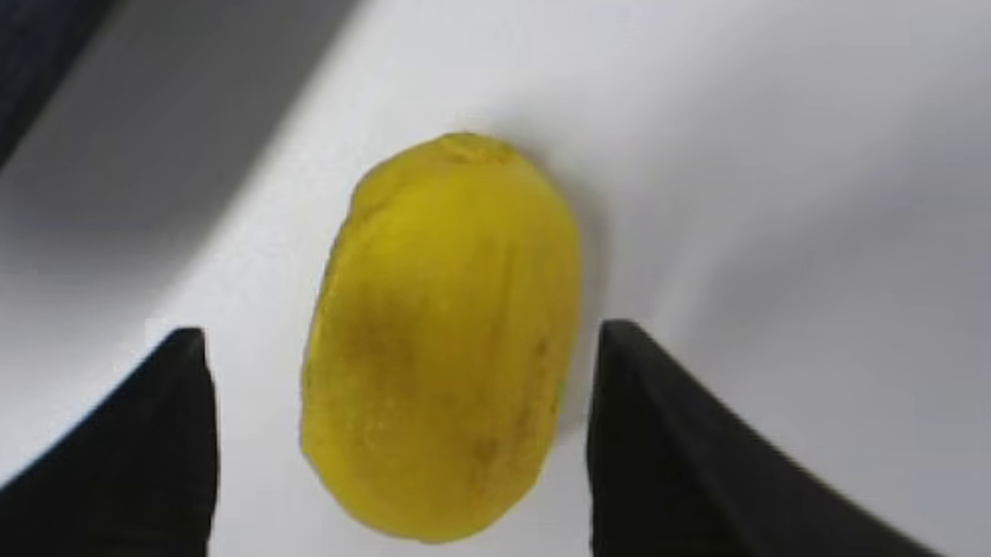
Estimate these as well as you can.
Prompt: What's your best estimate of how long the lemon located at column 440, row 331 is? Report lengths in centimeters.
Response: 6.8cm.

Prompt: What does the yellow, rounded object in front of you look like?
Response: A lemon

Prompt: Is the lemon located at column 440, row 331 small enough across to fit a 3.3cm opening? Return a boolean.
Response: False

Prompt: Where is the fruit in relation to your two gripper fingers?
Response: Between them

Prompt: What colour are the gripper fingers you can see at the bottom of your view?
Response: The gripper fingers are black.

